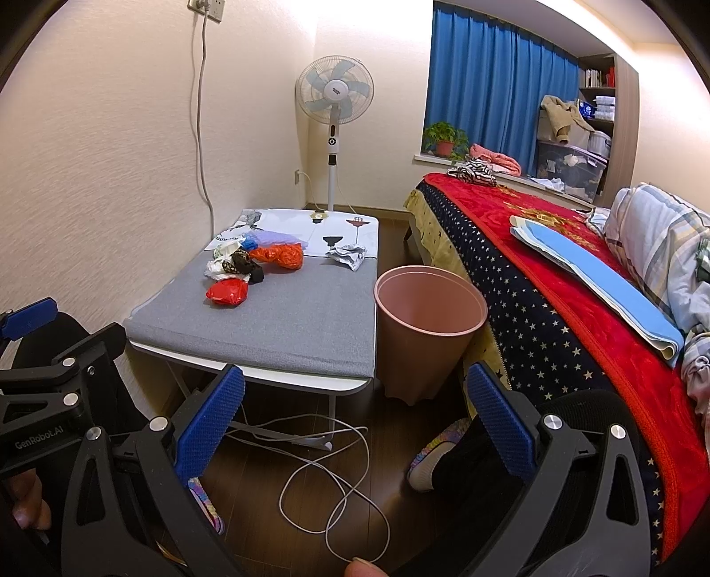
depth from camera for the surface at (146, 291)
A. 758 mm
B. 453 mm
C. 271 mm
B
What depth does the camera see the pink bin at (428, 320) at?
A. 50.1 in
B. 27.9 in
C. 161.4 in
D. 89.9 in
B
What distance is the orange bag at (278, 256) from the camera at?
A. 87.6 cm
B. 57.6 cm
B
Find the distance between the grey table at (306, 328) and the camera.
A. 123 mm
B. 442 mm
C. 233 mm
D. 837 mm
B
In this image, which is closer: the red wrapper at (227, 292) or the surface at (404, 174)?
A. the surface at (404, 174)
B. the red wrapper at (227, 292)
B
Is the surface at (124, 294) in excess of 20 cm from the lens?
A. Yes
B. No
A
